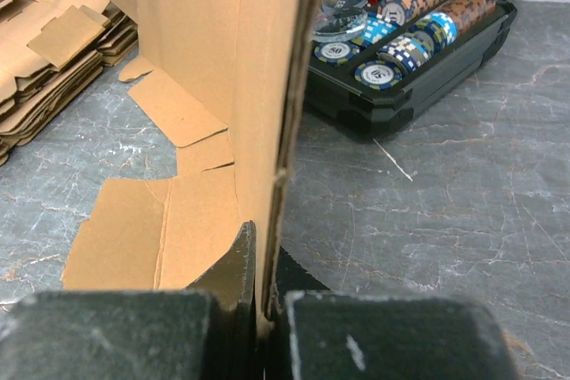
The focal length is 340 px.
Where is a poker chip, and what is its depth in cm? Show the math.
Position in the image: (379, 75)
Edge pixels: (356, 70), (401, 79)
Apparent size = sqrt((401 - 356)^2 + (79 - 70)^2) = 46 px
Actual size ≈ 4.0 cm
Distance = focal length * actual size / apparent size = 340 * 4.0 / 46 = 29.6 cm
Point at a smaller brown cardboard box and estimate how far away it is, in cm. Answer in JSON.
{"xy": [218, 94], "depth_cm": 36.1}
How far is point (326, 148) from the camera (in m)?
0.330
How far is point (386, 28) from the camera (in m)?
0.334
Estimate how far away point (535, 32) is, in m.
0.385
